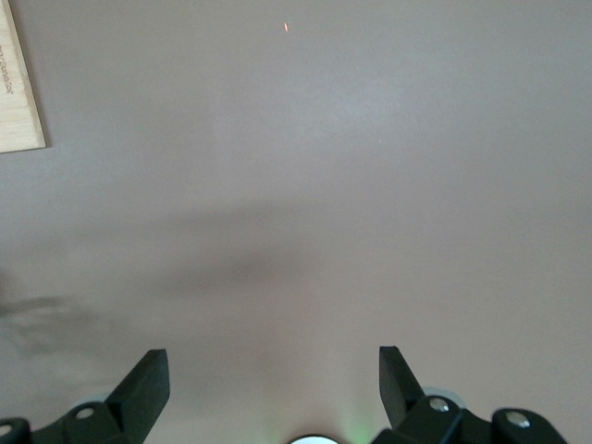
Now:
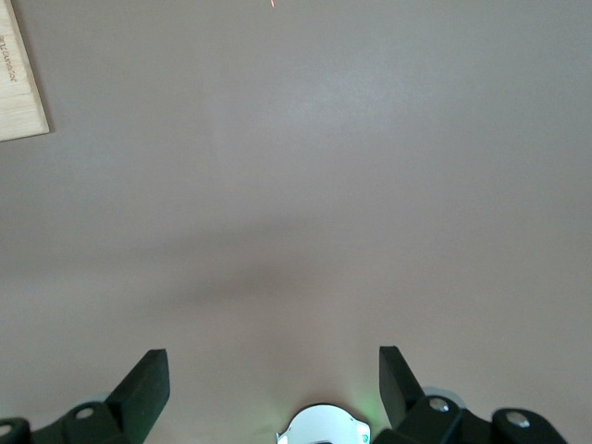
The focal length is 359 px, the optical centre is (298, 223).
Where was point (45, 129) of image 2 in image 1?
[41, 144]
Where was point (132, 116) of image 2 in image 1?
[133, 135]
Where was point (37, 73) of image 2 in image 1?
[35, 86]
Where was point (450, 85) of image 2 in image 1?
[463, 121]
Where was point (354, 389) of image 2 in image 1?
[348, 420]
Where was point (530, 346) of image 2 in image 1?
[527, 384]
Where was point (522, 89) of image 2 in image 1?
[535, 128]
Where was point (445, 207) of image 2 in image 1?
[450, 243]
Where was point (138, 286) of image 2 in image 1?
[131, 308]
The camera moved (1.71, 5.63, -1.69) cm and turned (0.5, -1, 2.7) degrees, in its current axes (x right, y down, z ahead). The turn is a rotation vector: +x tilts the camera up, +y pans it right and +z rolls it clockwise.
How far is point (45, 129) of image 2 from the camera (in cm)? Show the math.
In image 1: (41, 144)
Lens distortion: small
Without the rotation = (41, 144) rotated by (-0.5, 1, -2.7) degrees = (47, 160)
Disparity in y = 160 - 129 = 31 px
Pixels from centre = 160 - 223 = -63 px
Depth = (focal length * move down - pixels from centre * move ahead) / disparity = (359 * 5.63 - (-63) * (-1.69)) / 31 = (2021.17 - 106.47) / 31 = 1914.7 / 31 = 61.8 cm
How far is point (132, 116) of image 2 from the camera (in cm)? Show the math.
In image 1: (133, 135)
Lens distortion: small
Without the rotation = (133, 135) rotated by (-0.5, 1, -2.7) degrees = (137, 147)
Disparity in y = 147 - 116 = 31 px
Pixels from centre = 147 - 223 = -76 px
Depth = (focal length * move down - pixels from centre * move ahead) / disparity = (359 * 5.63 - (-76) * (-1.69)) / 31 = (2021.17 - 128.44) / 31 = 1892.73 / 31 = 61.1 cm
